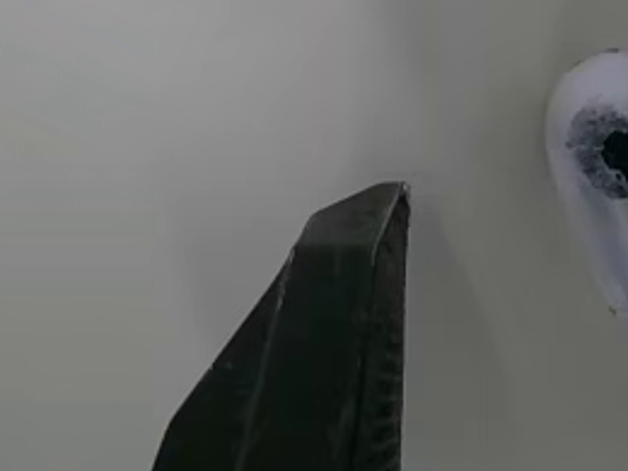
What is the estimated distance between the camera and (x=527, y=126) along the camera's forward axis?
0.335 feet

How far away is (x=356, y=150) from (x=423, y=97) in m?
0.01

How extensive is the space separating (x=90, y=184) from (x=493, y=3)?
0.172 ft

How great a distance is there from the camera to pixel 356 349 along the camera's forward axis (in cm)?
7.0

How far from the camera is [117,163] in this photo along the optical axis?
0.12 meters

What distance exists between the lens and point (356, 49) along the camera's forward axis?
0.10m

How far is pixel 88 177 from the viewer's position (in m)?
0.12

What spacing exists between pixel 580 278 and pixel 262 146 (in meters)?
0.04

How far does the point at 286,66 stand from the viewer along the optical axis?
0.349 ft

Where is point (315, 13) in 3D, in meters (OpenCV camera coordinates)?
(0.000, -0.024, 0.103)

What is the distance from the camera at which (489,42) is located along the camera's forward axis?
9.9 cm

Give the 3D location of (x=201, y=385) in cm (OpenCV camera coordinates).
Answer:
(-0.8, 1.1, 7.3)

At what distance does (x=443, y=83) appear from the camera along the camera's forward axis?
0.10 metres

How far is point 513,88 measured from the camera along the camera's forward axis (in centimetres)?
10.1

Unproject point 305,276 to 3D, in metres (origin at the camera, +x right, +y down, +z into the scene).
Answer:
(0.000, 0.003, 0.077)
